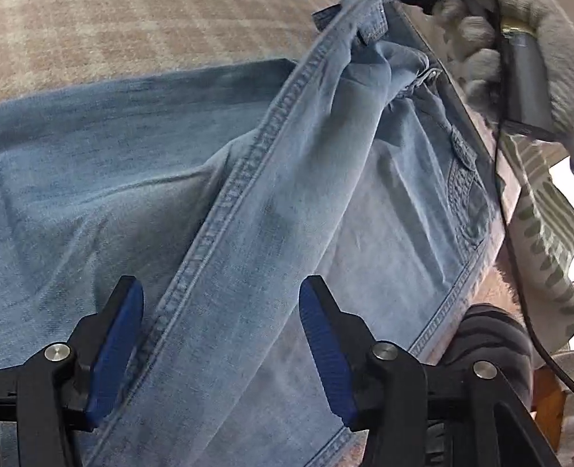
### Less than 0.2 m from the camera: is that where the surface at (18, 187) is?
yes

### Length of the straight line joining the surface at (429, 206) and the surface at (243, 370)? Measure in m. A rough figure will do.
0.20

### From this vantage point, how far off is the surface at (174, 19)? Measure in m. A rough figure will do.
0.21

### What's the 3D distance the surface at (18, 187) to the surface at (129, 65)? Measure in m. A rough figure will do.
0.10

